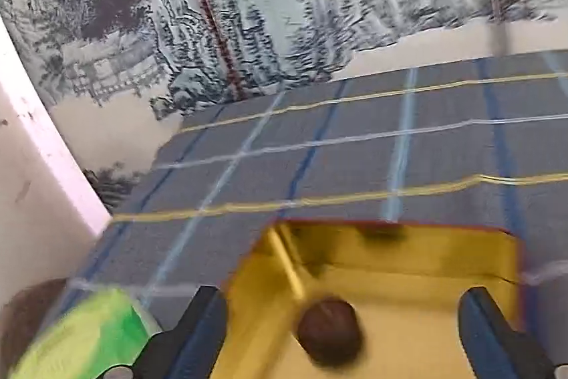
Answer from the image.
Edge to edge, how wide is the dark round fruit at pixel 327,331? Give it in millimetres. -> 39 mm
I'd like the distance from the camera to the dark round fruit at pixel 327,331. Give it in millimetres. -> 237 mm
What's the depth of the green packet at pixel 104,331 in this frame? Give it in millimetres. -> 223 mm
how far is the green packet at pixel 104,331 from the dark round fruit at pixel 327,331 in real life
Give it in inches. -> 5.7 in
